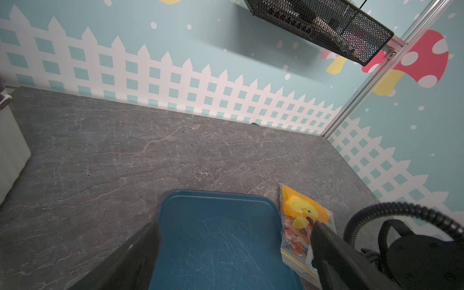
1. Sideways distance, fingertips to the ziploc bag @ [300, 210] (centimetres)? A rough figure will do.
Right 17 centimetres
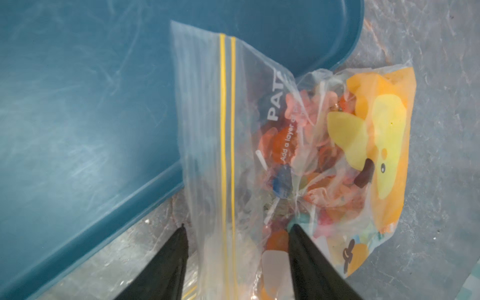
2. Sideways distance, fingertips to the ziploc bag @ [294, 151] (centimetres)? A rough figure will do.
Right 3 centimetres
